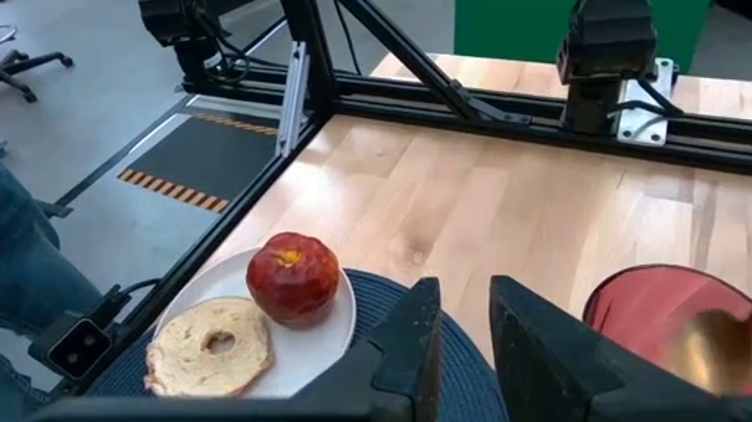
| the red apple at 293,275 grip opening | 75 millimeters |
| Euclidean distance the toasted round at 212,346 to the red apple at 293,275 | 120 millimeters |
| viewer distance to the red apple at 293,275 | 381 millimeters |
